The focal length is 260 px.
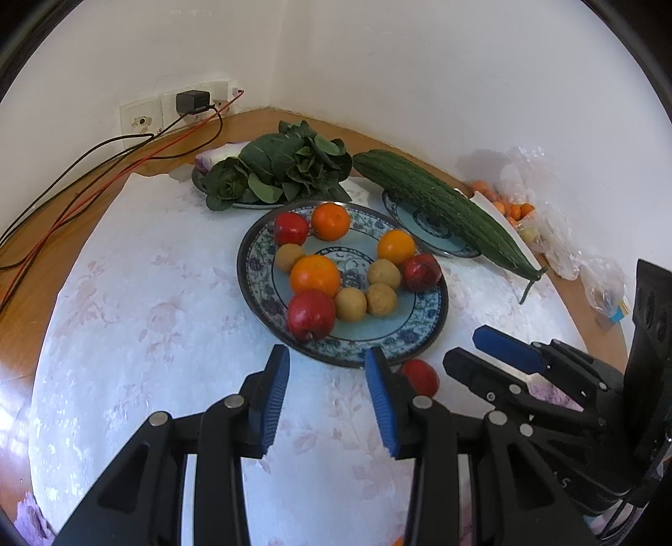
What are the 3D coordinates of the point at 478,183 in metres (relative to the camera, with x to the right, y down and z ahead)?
(0.315, -0.212, 0.431)

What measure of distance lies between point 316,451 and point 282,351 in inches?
2.80

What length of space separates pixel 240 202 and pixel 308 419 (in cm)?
20.0

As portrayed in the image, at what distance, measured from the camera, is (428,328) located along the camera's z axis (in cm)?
18.4

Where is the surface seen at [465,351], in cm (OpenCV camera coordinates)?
(8.0, 3.7, 12.8)

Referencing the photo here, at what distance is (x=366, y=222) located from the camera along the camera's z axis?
25.7 centimetres

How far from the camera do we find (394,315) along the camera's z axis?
0.645 ft

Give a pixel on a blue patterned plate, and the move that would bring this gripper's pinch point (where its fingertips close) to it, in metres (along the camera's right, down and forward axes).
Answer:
(378, 332), offset (0.039, -0.001, 0.053)

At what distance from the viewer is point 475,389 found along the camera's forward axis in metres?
0.114

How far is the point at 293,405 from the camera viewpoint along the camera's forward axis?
144mm

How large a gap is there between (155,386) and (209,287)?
0.085 metres

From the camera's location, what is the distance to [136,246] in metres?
0.192

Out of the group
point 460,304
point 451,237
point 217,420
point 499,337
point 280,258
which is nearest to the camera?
point 217,420

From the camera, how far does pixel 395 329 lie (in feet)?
0.618

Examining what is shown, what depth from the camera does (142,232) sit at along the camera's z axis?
8.03 inches

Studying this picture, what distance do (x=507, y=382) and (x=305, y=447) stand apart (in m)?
0.117

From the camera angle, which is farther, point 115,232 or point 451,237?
point 451,237

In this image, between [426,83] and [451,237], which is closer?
[451,237]
